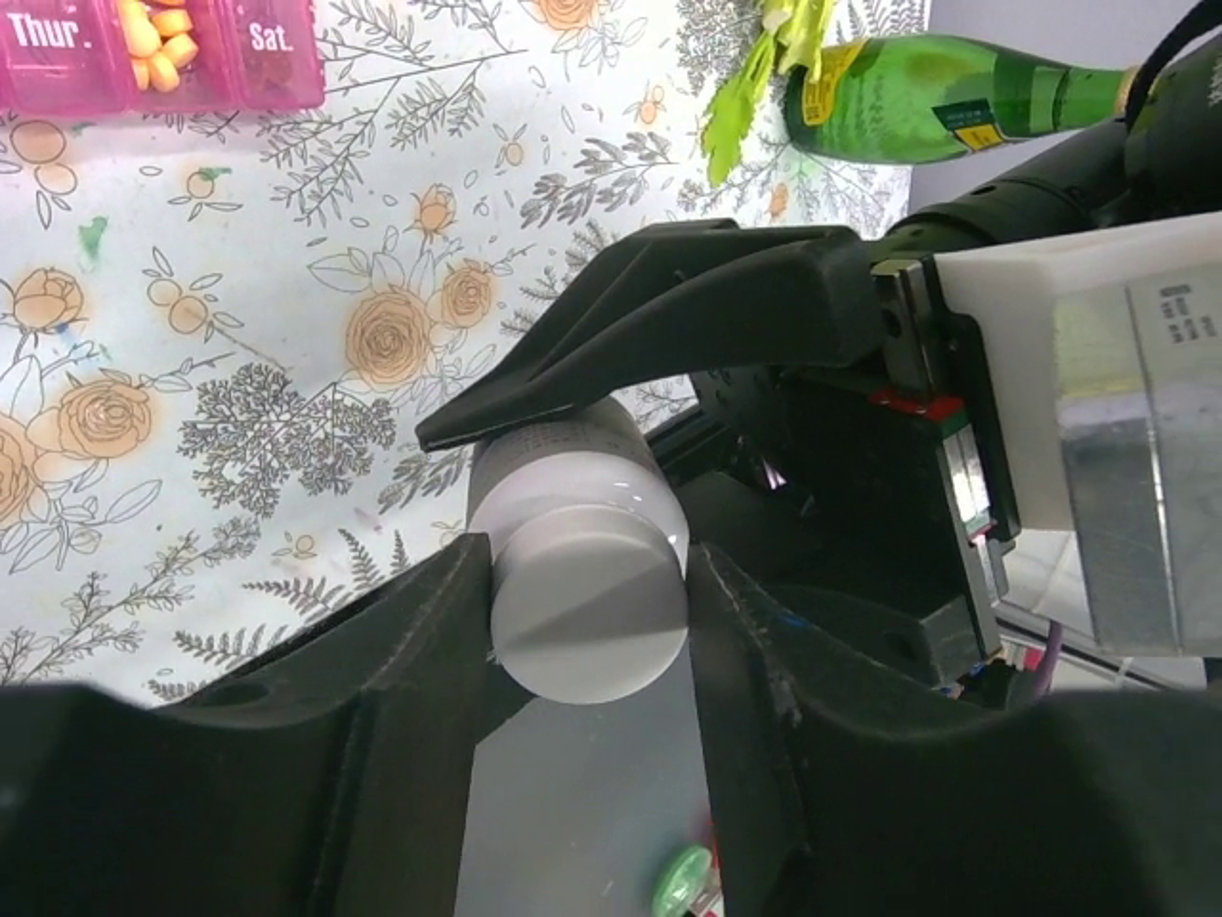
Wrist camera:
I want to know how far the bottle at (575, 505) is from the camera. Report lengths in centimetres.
Approximately 14.7 cm.
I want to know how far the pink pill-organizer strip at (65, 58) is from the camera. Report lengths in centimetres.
Approximately 18.8 cm.
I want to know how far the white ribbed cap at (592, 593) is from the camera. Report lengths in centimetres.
Approximately 14.1 cm.
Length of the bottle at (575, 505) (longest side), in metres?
0.063 m end to end.
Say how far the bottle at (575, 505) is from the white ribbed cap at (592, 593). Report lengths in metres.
It's about 0.018 m.
